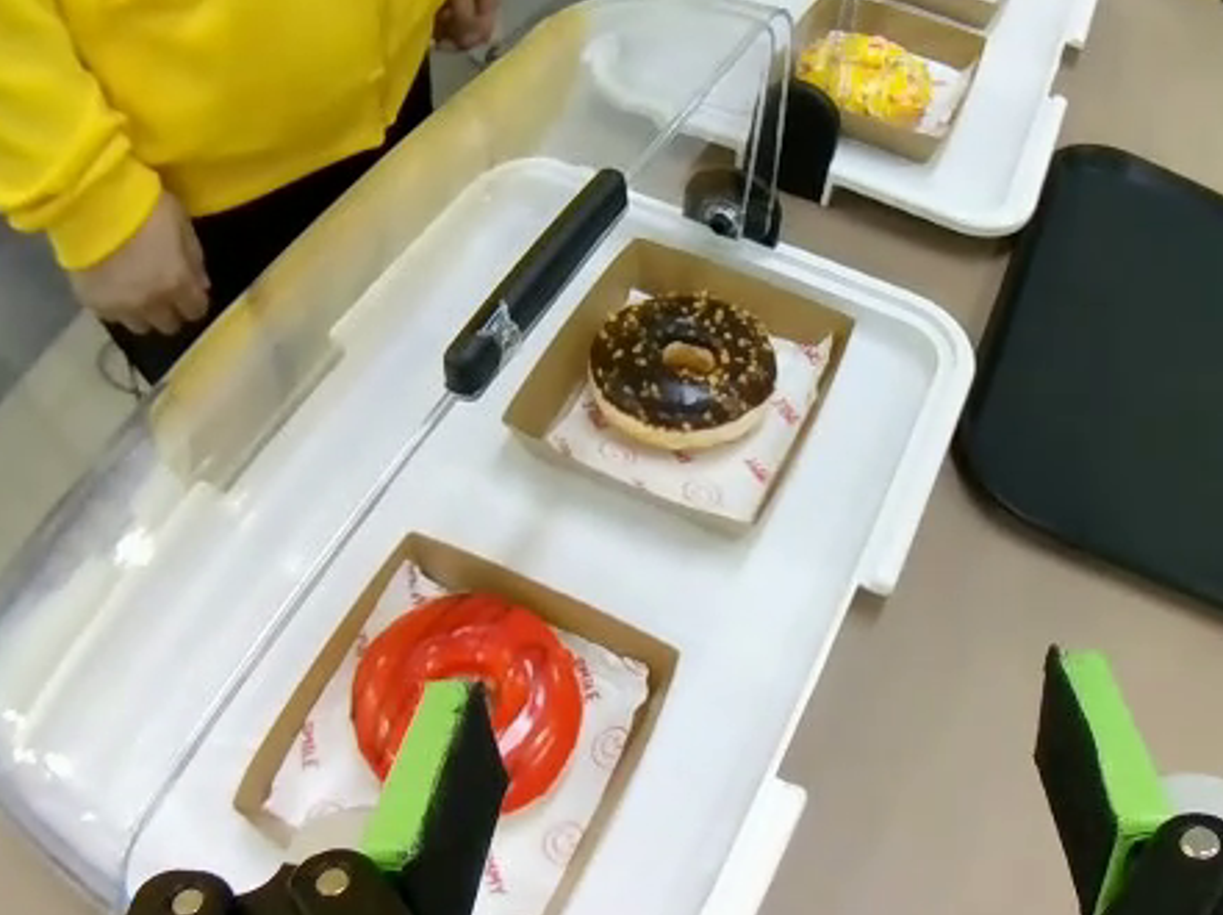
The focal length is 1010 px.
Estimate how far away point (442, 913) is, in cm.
10.2
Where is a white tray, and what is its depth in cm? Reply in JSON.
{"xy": [750, 608], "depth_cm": 44.6}
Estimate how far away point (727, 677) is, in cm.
42.3
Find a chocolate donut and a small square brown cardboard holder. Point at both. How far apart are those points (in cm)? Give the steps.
Chocolate donut: pixel (680, 359), depth ≈ 49.9 cm
Small square brown cardboard holder: pixel (453, 567), depth ≈ 41.8 cm
Offset in the image plane ≈ 13.3 cm
Depth offset = 49.9 − 41.8 = 8.1 cm
Total distance = √(offset in the image plane² + depth offset²) = √(13.3² + 8.1²) = 15.6 cm
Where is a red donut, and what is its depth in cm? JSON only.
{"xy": [478, 636], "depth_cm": 38.7}
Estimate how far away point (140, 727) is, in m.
0.250
